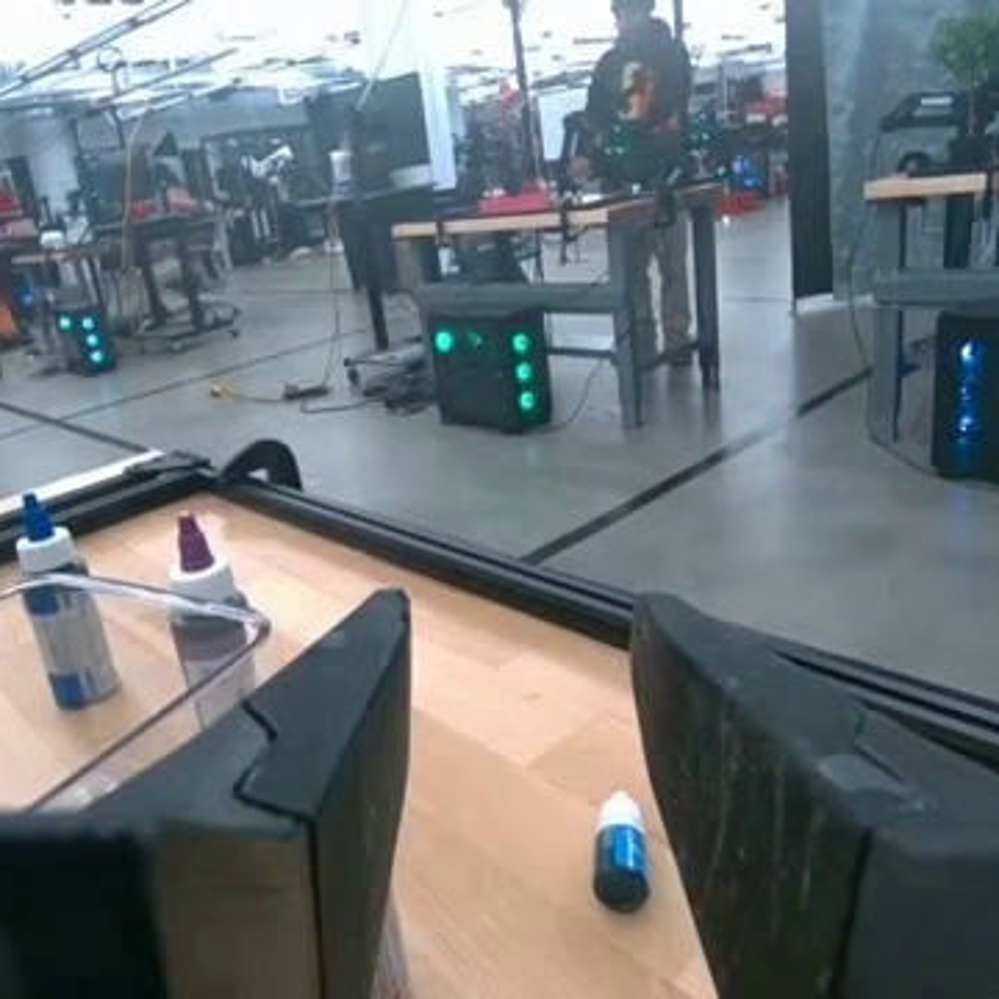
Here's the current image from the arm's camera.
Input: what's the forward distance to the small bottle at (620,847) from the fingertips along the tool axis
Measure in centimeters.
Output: 15.1
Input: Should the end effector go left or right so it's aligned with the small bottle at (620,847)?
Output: right
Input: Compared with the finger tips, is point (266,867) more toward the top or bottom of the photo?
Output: bottom
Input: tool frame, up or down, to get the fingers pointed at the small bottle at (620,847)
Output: down
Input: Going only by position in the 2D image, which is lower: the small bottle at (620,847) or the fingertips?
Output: the small bottle at (620,847)
